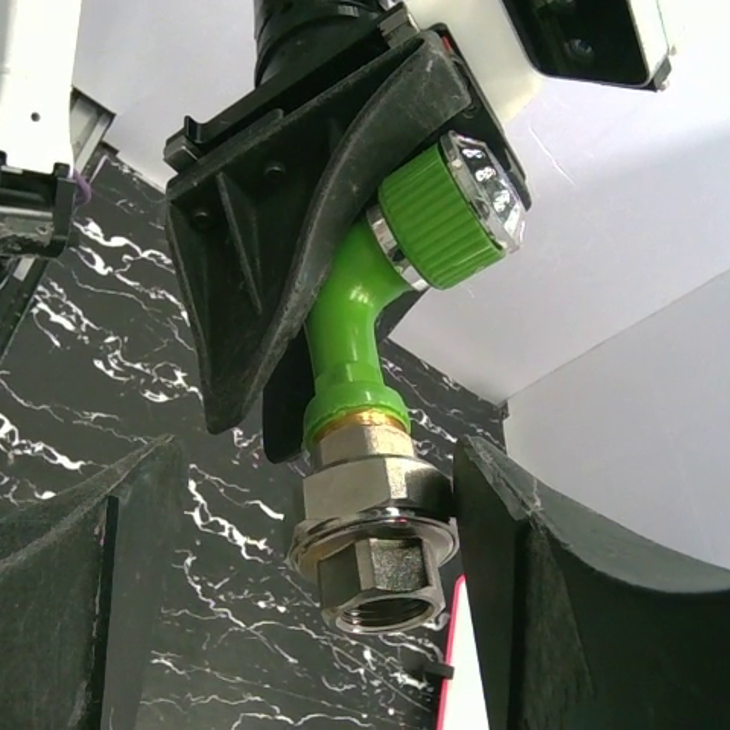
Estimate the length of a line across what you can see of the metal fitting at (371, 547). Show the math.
True size ≈ 4.6 cm
Endpoints: (353, 631), (398, 428)
Size in the image = √((398 - 353)² + (631 - 428)²) = 208 px
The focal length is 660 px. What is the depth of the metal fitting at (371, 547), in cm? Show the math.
Depth = focal length × true size / size in the image = 660 × 4.6 / 208 = 14.6 cm
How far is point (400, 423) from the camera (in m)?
0.165
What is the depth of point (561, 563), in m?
0.076
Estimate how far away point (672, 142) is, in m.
0.766
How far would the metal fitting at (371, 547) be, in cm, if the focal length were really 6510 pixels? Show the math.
Depth = focal length × true size / size in the image = 6510 × 4.6 / 208 = 144.0 cm
